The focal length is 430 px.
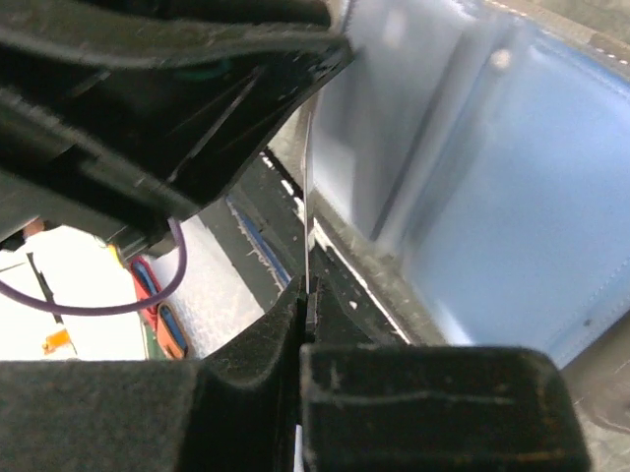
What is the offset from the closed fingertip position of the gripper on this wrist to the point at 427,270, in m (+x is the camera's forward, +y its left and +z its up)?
(0.016, -0.045, 0.004)

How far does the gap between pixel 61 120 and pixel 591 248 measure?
0.446 feet

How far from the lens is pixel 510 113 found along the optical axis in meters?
0.12

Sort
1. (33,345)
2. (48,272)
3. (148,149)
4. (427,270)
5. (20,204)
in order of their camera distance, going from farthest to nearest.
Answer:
(48,272) > (33,345) > (427,270) > (148,149) > (20,204)

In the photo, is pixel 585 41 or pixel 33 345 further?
pixel 33 345

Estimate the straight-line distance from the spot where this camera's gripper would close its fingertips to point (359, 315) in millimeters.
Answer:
83

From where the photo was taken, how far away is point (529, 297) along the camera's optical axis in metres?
0.13

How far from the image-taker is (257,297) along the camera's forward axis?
0.32m

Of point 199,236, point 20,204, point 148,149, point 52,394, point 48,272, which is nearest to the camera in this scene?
point 52,394

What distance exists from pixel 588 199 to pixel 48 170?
0.14m

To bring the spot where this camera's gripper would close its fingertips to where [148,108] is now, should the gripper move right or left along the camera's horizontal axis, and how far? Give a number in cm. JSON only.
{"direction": "left", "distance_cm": 4.9}

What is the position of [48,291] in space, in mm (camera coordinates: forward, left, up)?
(2811, 1728, -361)

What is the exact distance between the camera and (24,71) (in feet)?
0.32

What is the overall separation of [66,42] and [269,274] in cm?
20.9

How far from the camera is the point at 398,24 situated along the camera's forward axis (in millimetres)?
144

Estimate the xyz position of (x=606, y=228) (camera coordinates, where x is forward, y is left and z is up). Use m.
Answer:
(0.104, -0.074, 0.002)

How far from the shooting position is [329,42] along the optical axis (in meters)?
0.14

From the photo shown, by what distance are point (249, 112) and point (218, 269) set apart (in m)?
0.24

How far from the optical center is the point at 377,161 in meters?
0.17

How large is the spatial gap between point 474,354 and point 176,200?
12.8cm

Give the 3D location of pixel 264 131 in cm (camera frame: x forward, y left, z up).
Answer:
(15.6, 1.8, 3.8)

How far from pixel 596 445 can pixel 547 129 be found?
10.7cm

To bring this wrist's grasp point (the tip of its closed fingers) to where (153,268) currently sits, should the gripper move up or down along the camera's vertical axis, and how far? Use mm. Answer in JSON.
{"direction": "down", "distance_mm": 28}

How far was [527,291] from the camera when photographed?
0.13m

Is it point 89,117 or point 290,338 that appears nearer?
point 290,338

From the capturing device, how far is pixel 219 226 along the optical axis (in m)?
0.33
